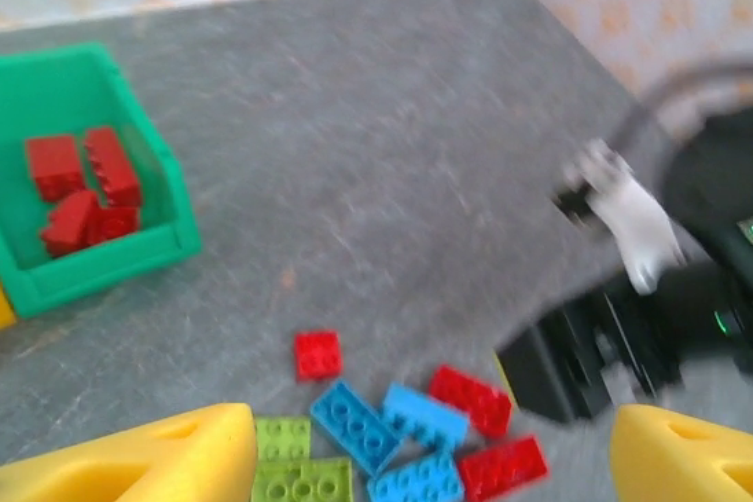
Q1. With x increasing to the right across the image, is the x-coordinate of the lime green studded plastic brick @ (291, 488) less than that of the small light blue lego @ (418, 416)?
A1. Yes.

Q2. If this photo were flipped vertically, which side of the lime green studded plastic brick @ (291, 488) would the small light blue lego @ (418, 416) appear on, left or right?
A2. Right.

